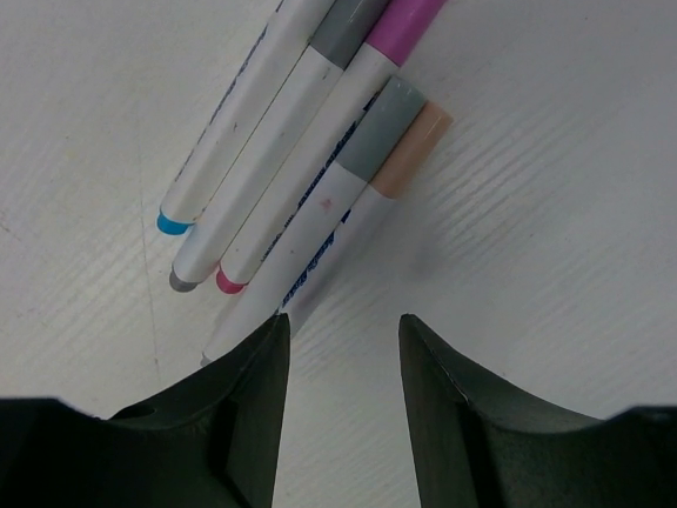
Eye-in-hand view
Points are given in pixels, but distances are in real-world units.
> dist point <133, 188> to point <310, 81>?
It comes to 7.2cm.
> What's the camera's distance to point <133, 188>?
Roughly 16.0cm from the viewpoint.
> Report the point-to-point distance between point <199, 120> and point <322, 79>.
Approximately 4.3cm.
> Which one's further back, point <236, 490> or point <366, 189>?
That would be point <366, 189>.
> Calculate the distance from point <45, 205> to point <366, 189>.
I get 11.4cm.
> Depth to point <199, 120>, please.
About 15.0cm from the camera.
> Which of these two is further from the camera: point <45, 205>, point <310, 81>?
Point <45, 205> is the more distant one.
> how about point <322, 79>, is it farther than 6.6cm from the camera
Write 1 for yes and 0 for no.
1
